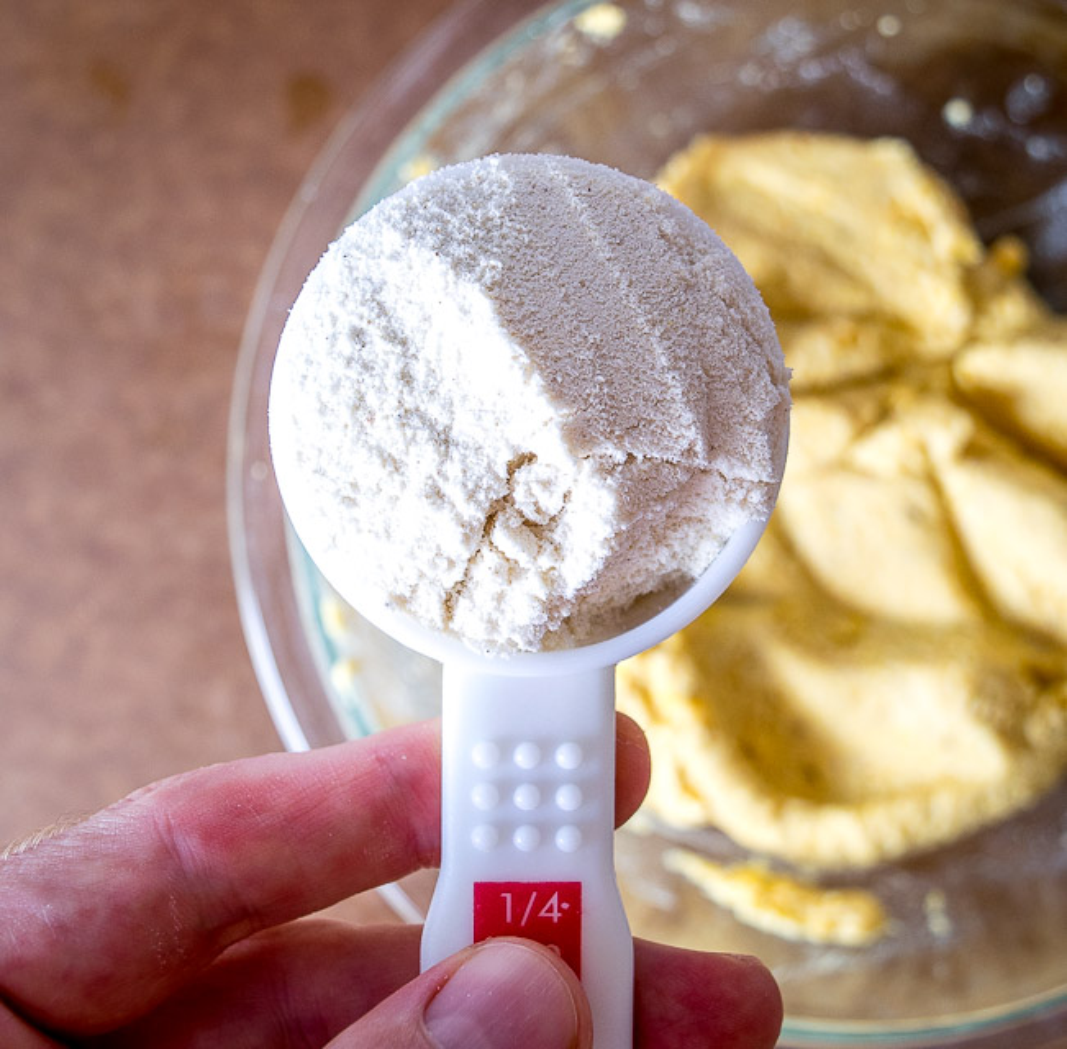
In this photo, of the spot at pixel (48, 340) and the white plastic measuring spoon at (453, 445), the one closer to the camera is the white plastic measuring spoon at (453, 445).
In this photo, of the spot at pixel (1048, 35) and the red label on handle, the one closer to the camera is the red label on handle.
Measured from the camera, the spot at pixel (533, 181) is 18.5 centimetres away.
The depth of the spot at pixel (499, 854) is 19.2 centimetres.
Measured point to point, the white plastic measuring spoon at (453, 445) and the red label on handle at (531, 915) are 6.0 centimetres apart.
